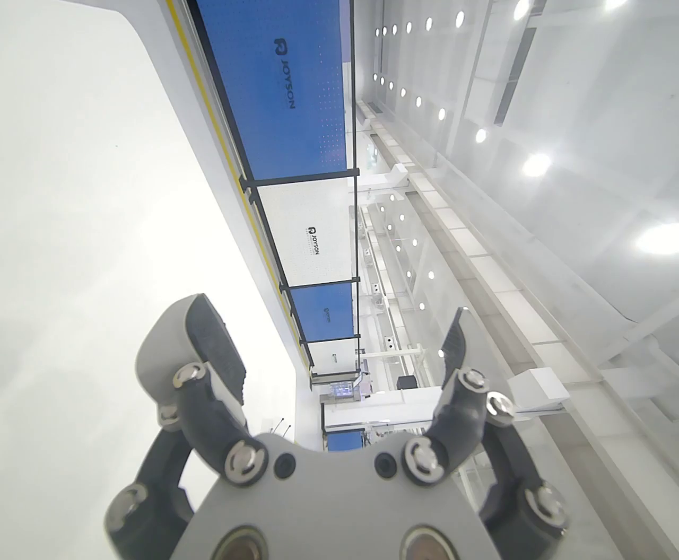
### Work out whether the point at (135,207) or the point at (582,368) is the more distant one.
point at (582,368)

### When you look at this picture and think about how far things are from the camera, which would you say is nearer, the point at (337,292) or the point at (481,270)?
point at (337,292)

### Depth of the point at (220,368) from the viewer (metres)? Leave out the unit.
0.09

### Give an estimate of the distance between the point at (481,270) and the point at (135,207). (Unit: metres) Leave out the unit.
4.29

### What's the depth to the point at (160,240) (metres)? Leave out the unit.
0.31

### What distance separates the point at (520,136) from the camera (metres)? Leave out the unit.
3.01

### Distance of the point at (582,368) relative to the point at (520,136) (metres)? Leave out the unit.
2.92

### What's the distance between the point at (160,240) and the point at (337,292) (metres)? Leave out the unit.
2.59

